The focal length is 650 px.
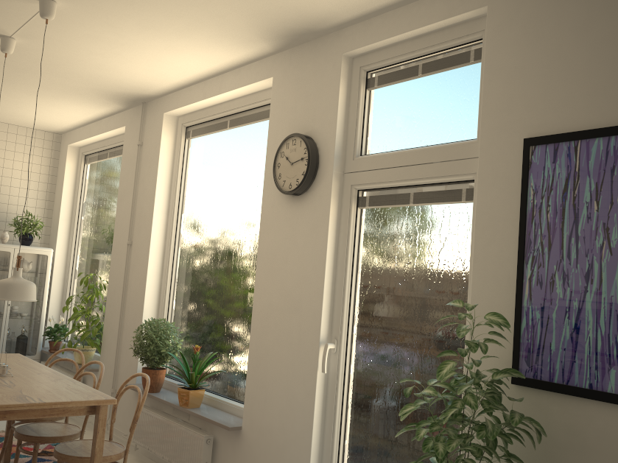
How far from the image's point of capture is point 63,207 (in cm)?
721

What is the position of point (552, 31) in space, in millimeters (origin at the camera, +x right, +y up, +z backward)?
(996, 821, -2660)

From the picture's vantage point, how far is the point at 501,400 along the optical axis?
265 cm

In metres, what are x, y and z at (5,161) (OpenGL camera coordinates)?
(-3.27, 0.76, -7.06)

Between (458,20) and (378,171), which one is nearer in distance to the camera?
(458,20)

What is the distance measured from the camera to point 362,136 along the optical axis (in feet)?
12.0

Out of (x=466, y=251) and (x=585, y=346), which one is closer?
(x=585, y=346)

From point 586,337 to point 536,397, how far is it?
323 mm

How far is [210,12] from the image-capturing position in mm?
3647

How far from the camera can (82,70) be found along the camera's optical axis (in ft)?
16.1

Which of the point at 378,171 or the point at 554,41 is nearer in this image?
the point at 554,41

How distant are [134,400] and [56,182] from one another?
3.23 metres

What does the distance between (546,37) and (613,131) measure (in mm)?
538

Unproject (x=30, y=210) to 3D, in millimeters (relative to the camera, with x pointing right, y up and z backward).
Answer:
(-3070, 236, -7219)

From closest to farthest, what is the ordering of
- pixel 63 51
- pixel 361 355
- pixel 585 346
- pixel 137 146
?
pixel 585 346 → pixel 361 355 → pixel 63 51 → pixel 137 146

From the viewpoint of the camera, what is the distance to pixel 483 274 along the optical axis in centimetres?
279

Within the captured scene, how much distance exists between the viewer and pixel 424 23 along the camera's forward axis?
3223mm

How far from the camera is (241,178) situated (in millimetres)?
4709

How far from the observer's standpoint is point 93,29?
160 inches

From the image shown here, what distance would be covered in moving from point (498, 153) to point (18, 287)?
8.27ft

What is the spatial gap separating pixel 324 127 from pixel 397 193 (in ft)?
2.11

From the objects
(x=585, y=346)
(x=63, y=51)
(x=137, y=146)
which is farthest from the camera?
(x=137, y=146)

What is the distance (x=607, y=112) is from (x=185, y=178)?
11.9ft
